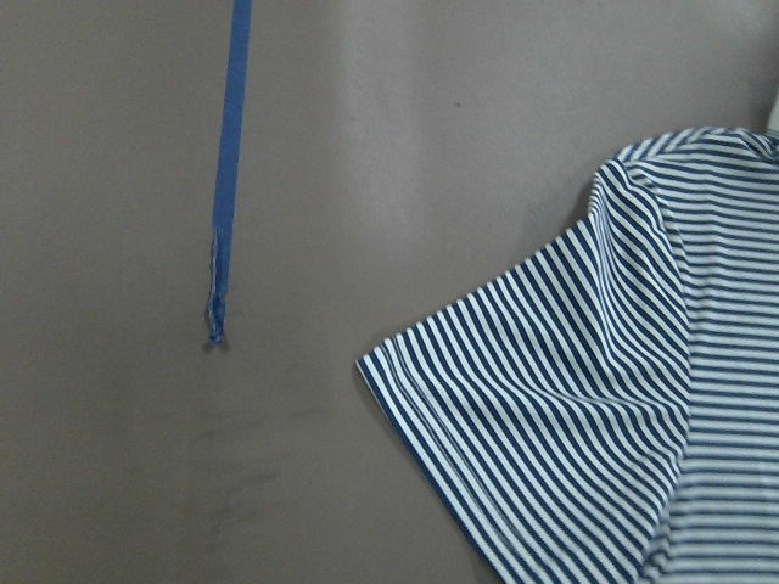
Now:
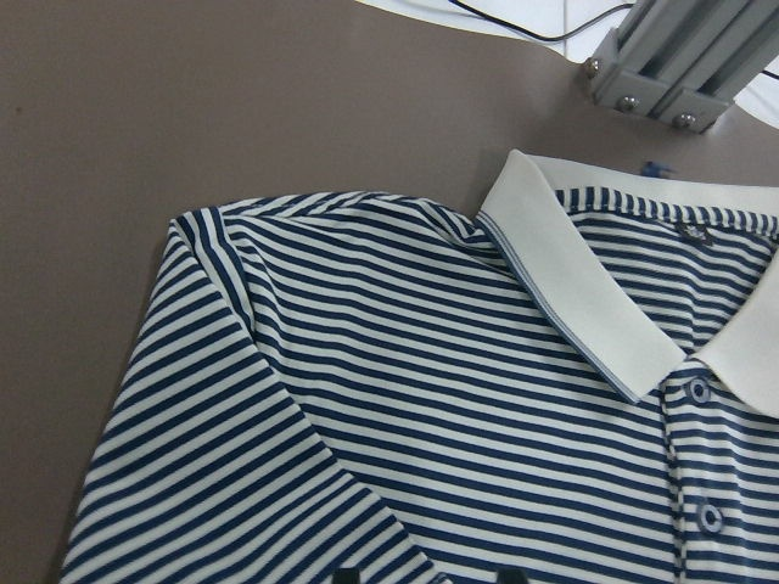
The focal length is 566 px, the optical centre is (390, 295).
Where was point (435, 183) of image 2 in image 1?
[731, 114]
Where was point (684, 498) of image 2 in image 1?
out of view
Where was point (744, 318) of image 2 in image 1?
out of view
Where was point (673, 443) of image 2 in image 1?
out of view
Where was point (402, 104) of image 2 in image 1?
[692, 55]
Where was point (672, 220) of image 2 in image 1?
out of view
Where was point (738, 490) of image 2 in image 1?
out of view
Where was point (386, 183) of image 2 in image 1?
[701, 120]
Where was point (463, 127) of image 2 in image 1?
[736, 65]
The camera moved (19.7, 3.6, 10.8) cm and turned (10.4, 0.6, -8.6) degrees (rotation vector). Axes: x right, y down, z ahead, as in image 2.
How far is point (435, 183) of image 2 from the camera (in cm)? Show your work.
In image 1: (731, 114)
Lens distortion: small
With the camera's turn undone = (731, 114) rotated by (-10.4, -0.6, 8.6) degrees = (727, 272)
Parallax in x = 727 - 435 = 292 px
Pixels from centre = 727 - 390 = 337 px
Depth = (focal length * move right - pixels from centre * move ahead) / parallax = (566 * 19.7 - 337 * 10.8) / 292 = (11150.2 - 3639.6) / 292 = 7510.6 / 292 = 25.7 cm
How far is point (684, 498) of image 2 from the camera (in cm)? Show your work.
In image 1: out of view, so can't triangulate
Estimated depth: about 21.1 cm
